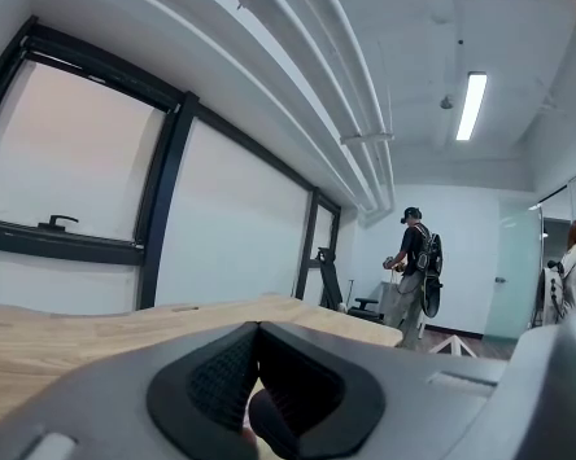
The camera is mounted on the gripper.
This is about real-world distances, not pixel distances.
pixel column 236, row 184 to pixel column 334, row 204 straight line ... 6 feet
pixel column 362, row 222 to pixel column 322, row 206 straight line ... 4 feet
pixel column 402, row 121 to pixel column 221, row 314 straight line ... 12 feet
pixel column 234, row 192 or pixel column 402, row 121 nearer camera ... pixel column 234, row 192
